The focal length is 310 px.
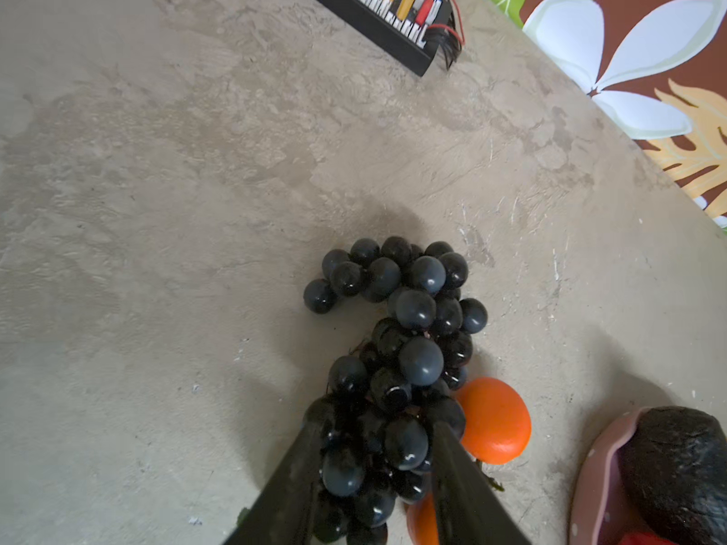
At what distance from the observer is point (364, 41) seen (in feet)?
0.763

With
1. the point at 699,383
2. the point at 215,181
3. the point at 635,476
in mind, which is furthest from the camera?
the point at 699,383

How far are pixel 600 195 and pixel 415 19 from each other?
23.6 cm

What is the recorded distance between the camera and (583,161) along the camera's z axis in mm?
299

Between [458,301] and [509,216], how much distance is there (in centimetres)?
13.1

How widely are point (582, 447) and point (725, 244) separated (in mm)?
370

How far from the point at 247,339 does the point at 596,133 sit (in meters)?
0.391

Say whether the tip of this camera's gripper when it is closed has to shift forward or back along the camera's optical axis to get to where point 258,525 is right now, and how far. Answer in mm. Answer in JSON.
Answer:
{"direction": "back", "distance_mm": 34}

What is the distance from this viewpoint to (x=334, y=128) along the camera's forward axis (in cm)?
20.7

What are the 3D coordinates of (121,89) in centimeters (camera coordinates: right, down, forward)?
(-12.9, -9.1, 16.7)

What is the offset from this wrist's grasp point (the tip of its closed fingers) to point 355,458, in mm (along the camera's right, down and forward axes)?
(-6, 19, 28)

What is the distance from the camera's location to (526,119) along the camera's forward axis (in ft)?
0.923

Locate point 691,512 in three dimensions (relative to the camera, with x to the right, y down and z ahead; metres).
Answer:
(0.192, 0.131, 0.172)

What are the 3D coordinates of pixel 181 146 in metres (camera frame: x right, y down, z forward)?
(-0.099, -0.065, 0.171)

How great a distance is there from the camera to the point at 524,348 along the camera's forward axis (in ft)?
0.732

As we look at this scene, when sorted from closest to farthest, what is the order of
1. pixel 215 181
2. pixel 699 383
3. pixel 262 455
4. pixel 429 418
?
pixel 429 418, pixel 262 455, pixel 215 181, pixel 699 383

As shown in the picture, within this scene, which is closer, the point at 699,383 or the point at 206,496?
the point at 206,496

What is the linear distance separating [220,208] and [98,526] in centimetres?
13.9

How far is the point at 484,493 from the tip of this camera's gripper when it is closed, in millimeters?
37

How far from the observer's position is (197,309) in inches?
6.20

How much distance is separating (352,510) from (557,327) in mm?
202

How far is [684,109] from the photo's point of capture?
331 millimetres

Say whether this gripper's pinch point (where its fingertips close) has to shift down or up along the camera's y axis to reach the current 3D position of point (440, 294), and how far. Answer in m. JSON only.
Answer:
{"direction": "up", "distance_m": 0.040}

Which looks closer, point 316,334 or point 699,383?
point 316,334

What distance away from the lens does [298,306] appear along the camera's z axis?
0.571 feet

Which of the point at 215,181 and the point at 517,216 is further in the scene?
the point at 517,216

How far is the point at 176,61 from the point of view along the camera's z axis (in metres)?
0.181
